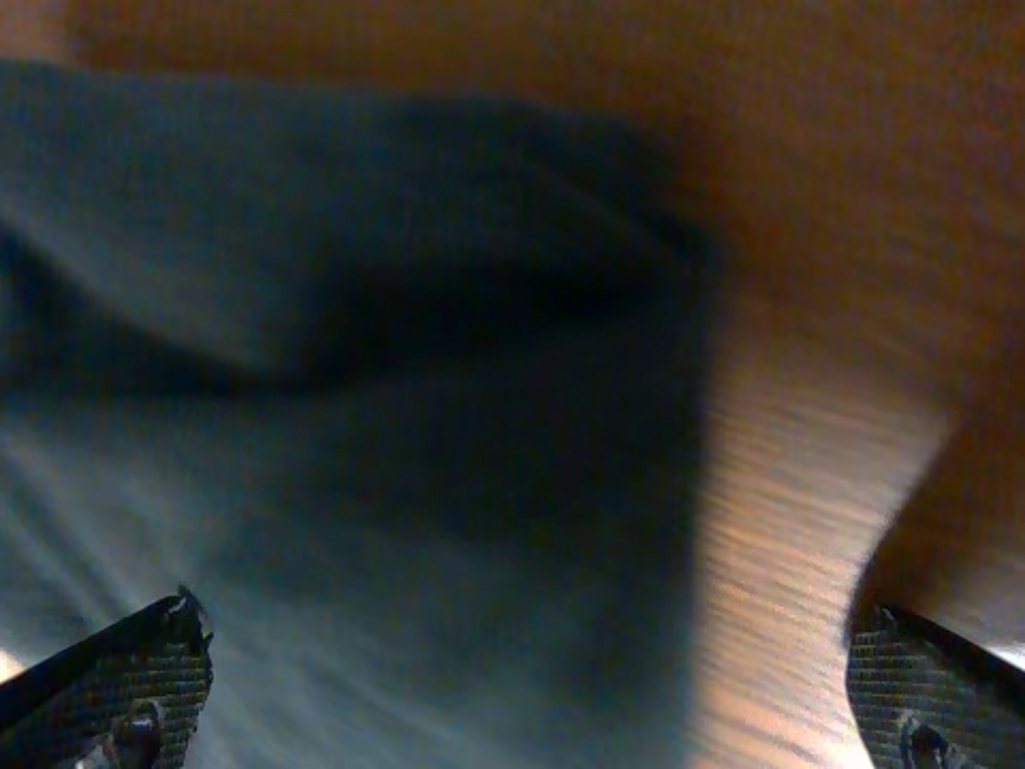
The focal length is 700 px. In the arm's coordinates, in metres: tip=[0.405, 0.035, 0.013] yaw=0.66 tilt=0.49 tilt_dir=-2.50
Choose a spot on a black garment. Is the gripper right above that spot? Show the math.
Black garment: at (276, 323)
Where the gripper would land: (596, 544)
Error right in the image ≈ -0.058 m
Error up in the image ≈ 0.031 m
Image right, in the arm's axes = (cos(yaw), sin(yaw)) = (cos(0.66), sin(0.66)) = (0.790, 0.613)
Image up, in the arm's axes = (-sin(yaw), cos(yaw)) = (-0.613, 0.790)
Move = error right · image right + error up · image up = -0.058 · (0.790, 0.613) + 0.031 · (-0.613, 0.790) = (-0.065, -0.011) m
New position = tip + move = (0.405, 0.035) + (-0.065, -0.011) = (0.340, 0.024) m
Distance to move = √((-0.065)² + (-0.011)²) = 0.066 m
Lined up (within 0.02 m)? 0.066 ≥ 0.02, so no
